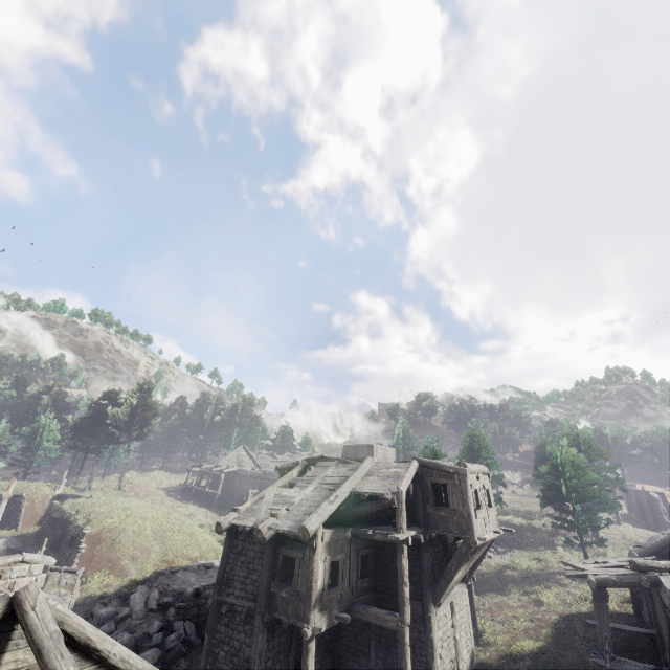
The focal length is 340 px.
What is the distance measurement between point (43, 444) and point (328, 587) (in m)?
53.3

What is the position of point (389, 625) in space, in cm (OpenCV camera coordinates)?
(208, 1097, 1265)

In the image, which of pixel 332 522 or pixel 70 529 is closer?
pixel 332 522

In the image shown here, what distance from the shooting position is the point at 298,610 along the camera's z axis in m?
12.4

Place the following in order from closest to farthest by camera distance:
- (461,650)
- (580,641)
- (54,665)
(54,665)
(461,650)
(580,641)

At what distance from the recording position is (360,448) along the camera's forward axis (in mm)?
38719

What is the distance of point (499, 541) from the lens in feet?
106

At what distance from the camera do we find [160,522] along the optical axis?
26.0 metres

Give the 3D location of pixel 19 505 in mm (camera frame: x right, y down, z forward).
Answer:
(-28015, 15099, 29734)

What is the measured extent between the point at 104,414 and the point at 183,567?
30.1 m

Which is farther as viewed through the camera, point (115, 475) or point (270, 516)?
point (115, 475)

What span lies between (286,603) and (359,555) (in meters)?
3.68

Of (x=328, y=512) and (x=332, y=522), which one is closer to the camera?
(x=328, y=512)

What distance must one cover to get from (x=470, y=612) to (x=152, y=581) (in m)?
19.1

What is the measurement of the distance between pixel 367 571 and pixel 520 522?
34.8 m

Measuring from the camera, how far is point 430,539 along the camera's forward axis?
15.7 metres

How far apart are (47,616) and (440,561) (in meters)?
15.1

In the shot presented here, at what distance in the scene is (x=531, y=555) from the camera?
94.7 feet

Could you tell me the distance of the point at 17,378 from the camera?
2411 inches

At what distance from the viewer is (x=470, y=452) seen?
1380 inches

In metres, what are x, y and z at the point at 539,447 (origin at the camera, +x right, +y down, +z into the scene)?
(25.33, 13.93, 41.47)

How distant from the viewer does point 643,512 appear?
45719mm

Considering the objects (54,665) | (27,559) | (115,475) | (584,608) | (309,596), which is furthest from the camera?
(115,475)
